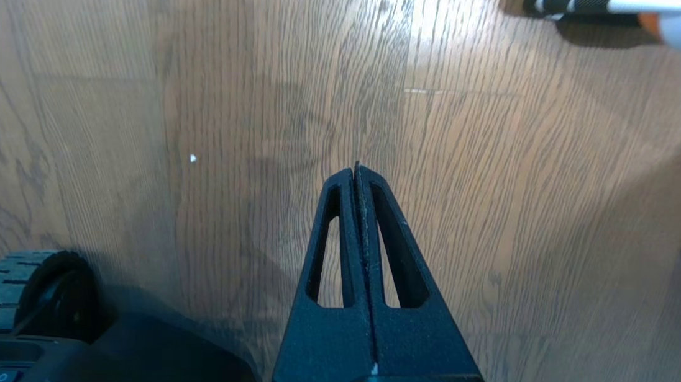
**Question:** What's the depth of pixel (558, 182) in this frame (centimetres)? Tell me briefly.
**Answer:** In camera coordinates, pixel (558, 182) has a depth of 46.9cm.

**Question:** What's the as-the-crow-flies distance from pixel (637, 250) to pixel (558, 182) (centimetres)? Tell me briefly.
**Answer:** distance from pixel (637, 250) to pixel (558, 182) is roughly 14.9cm

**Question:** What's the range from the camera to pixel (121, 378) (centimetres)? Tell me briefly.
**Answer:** Pixel (121, 378) is at a depth of 32.8cm.

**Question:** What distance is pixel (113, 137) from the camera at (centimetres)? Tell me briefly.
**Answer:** Pixel (113, 137) has a depth from the camera of 42.8cm.

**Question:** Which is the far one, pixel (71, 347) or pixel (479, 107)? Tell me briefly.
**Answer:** Ranking pixel (71, 347) and pixel (479, 107) by depth, the farther comes out as pixel (479, 107).

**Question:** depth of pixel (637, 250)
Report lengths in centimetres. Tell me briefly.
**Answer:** The z-distance from the camera to pixel (637, 250) is 50.6cm.

